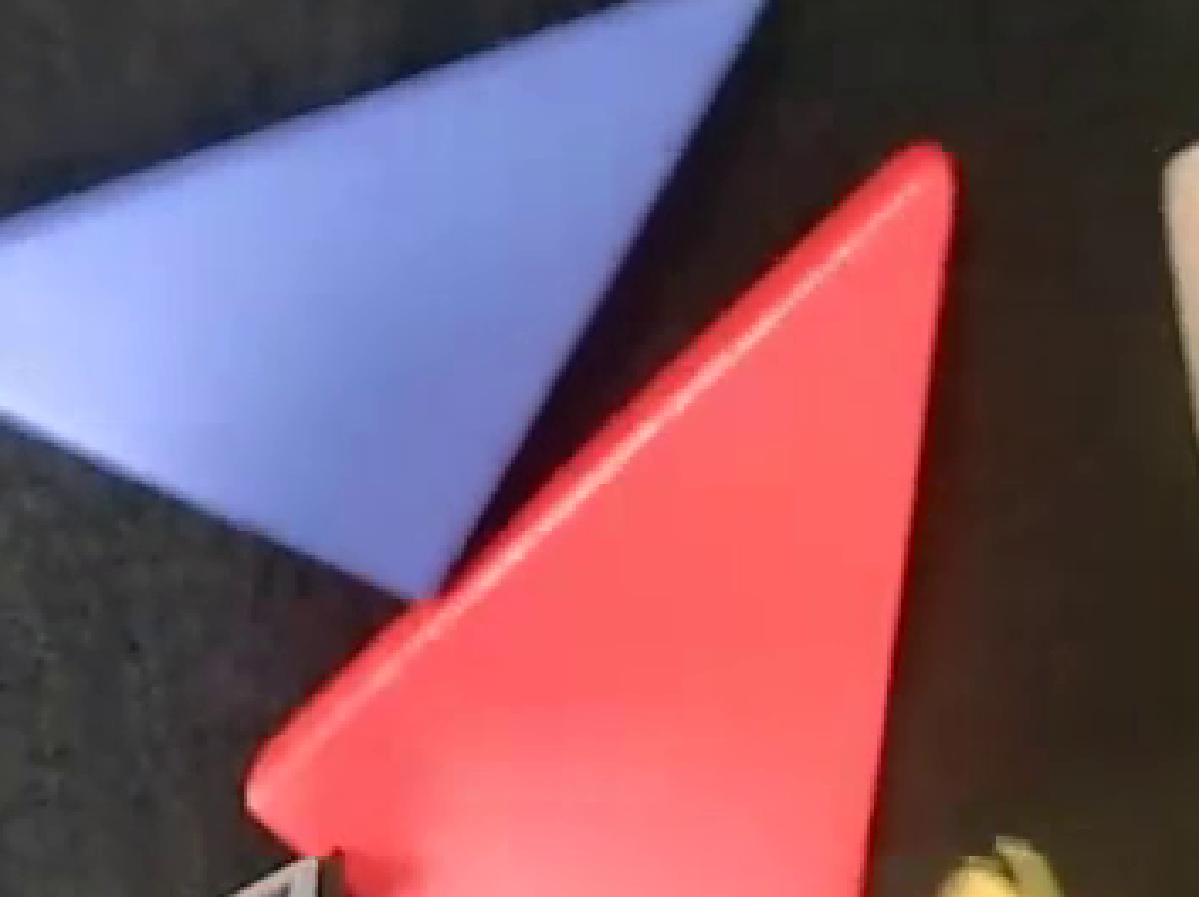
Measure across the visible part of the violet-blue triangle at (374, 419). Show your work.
Actual size ≈ 3.4 cm
Endpoints: (272, 127), (434, 591)
Size in pixels = √((434 − 272)² + (591 − 127)²) = 491 px
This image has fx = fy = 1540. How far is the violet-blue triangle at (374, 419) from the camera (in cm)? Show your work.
Distance = focal length × actual size ÷ size in pixels = 1540 × 3.4 ÷ 491 = 10.7 cm
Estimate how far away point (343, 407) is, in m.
0.107
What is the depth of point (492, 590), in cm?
11.5
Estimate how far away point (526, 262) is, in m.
0.104
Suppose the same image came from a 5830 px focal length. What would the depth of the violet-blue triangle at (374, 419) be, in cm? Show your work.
Distance = focal length × actual size ÷ size in pixels = 5830 × 3.4 ÷ 491 = 40.4 cm
